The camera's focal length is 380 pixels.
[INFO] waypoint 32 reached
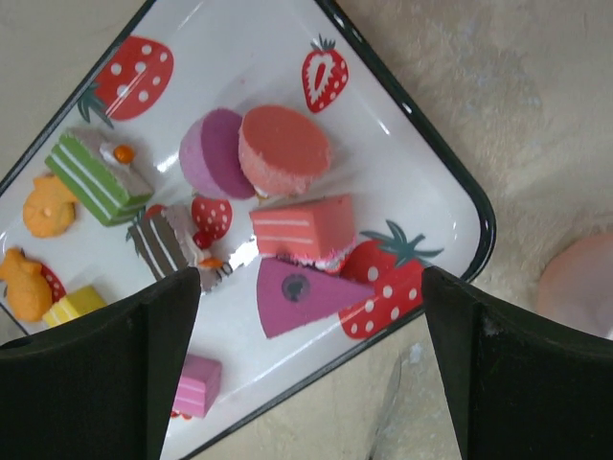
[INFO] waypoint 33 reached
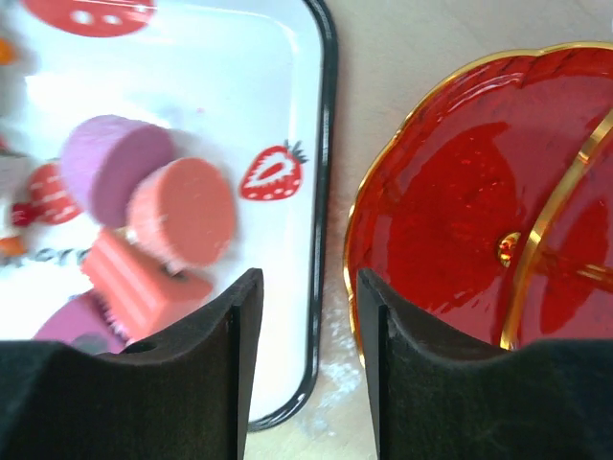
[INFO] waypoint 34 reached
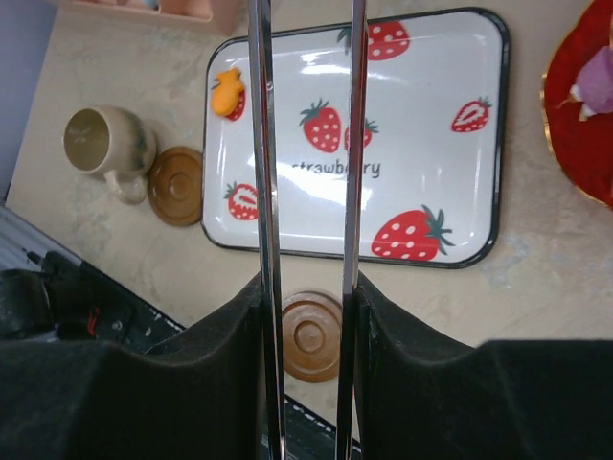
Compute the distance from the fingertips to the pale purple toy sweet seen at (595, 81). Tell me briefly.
32.6 cm from the fingertips.
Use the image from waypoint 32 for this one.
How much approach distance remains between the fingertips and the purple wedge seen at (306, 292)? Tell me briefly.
The purple wedge seen at (306, 292): 3.5 cm.
